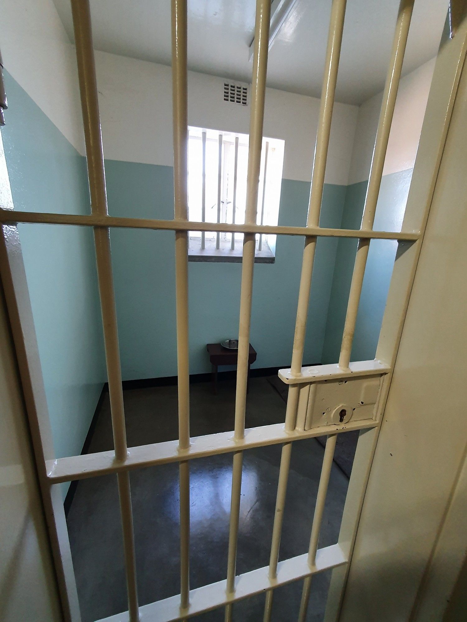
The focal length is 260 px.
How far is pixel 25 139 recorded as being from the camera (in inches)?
43.1

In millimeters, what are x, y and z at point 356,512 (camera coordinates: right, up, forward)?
(366, -599, 765)

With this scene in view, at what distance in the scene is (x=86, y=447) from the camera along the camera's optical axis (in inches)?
76.2

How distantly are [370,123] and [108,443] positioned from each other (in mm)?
3631

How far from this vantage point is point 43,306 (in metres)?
1.25

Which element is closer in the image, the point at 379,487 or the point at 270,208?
the point at 379,487

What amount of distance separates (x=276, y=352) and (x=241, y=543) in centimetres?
190

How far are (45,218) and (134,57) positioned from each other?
2.49m

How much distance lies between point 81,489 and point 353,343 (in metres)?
2.61

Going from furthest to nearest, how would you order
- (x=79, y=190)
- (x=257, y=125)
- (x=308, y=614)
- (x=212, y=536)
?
(x=79, y=190), (x=212, y=536), (x=308, y=614), (x=257, y=125)

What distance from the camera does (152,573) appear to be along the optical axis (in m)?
1.25

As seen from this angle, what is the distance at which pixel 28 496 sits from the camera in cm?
45

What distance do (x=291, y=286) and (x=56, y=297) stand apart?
218 centimetres

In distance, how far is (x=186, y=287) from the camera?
1.64 ft

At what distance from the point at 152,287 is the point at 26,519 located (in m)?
2.18

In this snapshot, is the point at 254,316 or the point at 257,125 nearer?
the point at 257,125

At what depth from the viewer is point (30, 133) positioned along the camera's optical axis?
45.3 inches

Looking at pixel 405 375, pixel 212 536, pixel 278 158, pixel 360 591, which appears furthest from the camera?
pixel 278 158

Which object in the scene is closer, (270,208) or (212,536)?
(212,536)

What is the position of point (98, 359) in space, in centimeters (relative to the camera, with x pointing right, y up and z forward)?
(-126, -45, 240)

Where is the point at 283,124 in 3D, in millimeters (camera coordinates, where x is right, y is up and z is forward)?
(468, 1761, 2436)

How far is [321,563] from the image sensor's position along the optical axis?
2.56ft

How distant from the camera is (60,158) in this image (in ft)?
5.09
